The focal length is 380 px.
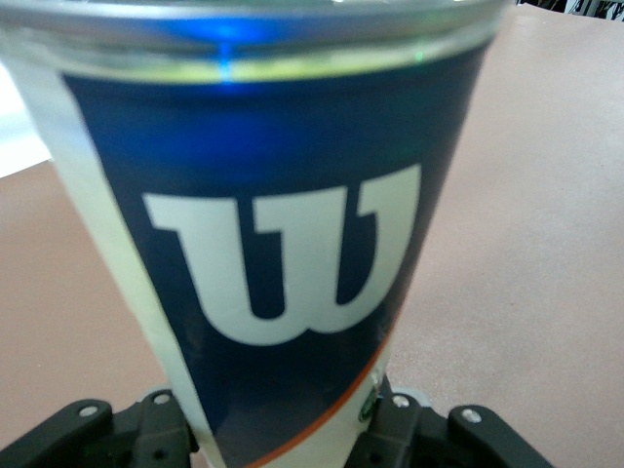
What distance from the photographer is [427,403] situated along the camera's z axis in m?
0.13

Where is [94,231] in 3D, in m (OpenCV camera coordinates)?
(-0.037, -0.001, 0.063)

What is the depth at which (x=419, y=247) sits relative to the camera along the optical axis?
5.75 inches

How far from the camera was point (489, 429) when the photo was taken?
100 millimetres

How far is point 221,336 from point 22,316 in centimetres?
26.8

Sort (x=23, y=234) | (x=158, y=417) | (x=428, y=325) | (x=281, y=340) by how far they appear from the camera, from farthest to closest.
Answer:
(x=23, y=234), (x=428, y=325), (x=158, y=417), (x=281, y=340)

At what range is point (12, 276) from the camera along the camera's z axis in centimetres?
28.5

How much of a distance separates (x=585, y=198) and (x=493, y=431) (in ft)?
1.12

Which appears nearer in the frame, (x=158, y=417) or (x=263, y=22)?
(x=263, y=22)

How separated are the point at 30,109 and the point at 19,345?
256 millimetres

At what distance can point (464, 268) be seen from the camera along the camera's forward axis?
0.29 meters

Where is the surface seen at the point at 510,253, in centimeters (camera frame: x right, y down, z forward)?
(15.6, 1.3, 30.0)

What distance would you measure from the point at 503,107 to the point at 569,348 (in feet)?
1.24

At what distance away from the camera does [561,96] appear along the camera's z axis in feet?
1.76

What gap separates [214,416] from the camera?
8.8 centimetres

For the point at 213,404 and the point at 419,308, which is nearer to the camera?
the point at 213,404

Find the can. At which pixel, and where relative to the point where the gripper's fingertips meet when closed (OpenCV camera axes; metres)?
(284, 253), offset (0.006, -0.060, -0.106)

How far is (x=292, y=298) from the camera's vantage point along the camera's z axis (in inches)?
2.50
